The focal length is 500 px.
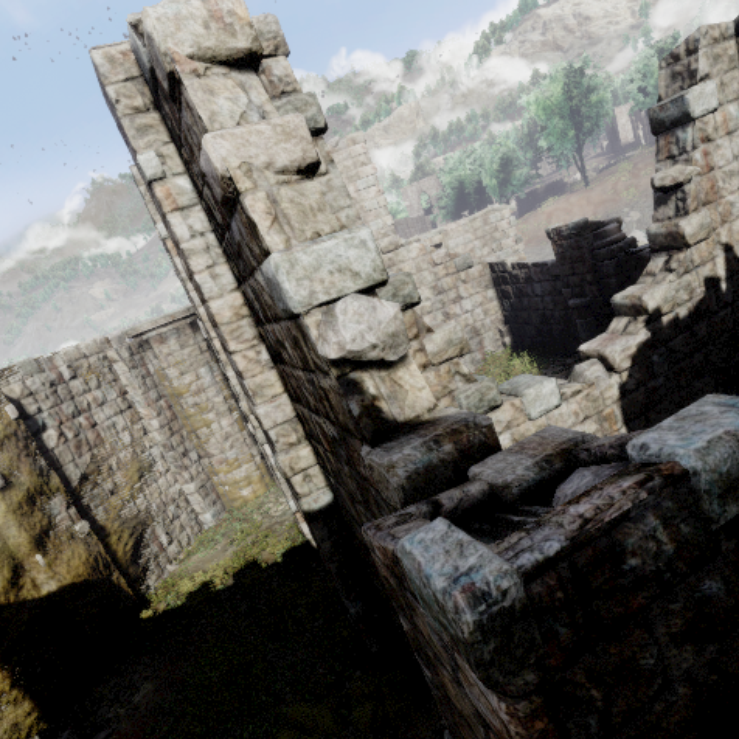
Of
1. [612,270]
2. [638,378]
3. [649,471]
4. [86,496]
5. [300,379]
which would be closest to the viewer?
[649,471]

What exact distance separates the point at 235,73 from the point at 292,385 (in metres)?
2.82

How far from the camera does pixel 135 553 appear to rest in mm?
12425

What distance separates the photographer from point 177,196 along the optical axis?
5.65 m

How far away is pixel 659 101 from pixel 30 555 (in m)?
14.5

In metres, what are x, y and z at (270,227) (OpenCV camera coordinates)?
(-0.69, -1.00, 3.65)

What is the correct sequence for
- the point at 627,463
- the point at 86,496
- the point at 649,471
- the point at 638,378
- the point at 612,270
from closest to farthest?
the point at 649,471
the point at 627,463
the point at 638,378
the point at 86,496
the point at 612,270

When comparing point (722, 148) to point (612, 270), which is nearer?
point (722, 148)

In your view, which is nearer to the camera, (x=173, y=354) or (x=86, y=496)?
(x=86, y=496)

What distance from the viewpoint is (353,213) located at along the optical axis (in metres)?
6.59

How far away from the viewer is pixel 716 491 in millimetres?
1552

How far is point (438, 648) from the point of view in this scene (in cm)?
194

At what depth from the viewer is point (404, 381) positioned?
3592 mm

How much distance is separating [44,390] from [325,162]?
9.14 m

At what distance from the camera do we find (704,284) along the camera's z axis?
875cm

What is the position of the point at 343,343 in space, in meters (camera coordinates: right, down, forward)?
(-0.16, -0.16, 3.26)

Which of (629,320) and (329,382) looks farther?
(629,320)

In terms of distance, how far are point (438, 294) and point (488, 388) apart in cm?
1036

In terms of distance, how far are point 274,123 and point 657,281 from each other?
7.55 metres

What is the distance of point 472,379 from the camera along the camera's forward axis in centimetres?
728

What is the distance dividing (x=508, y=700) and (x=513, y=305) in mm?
16953

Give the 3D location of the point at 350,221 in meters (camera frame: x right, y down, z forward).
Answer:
(-0.24, -1.90, 6.59)

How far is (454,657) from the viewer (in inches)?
68.4
